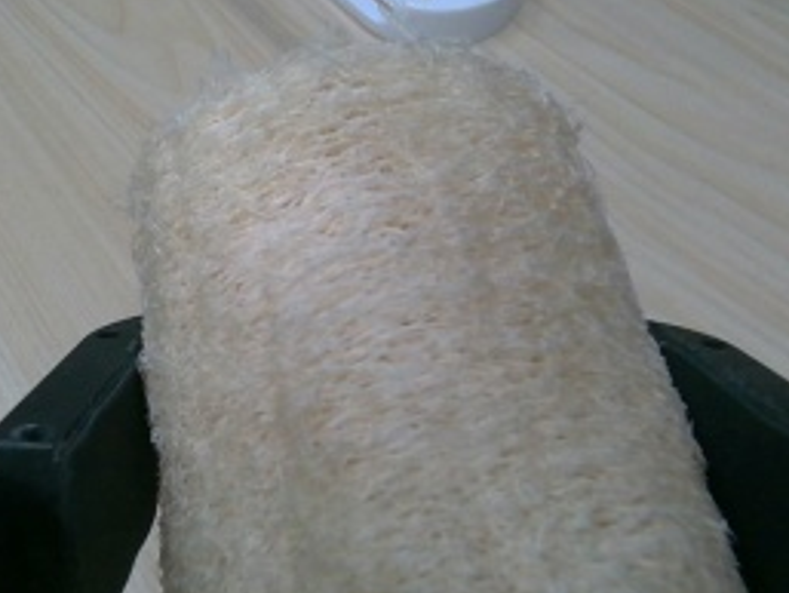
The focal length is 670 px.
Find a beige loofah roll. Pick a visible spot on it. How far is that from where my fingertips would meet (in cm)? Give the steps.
Where the fingertips would meet: pixel (386, 358), depth ≈ 11.2 cm
Beige loofah roll: pixel (440, 514), depth ≈ 5.6 cm
Forward = object depth - fingertip depth = 5.6 - 11.2 = -5.6 cm
Right of the fingertips ≈ 0.0 cm
Down from the fingertips ≈ 0.9 cm
Total distance = sqrt(forward^2 + right^2 + down^2) = sqrt((-5.6)^2 + 0.0^2 + 0.9^2) = 5.7 cm
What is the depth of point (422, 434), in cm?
5.9
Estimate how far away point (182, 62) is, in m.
0.241
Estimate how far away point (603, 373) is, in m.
0.066
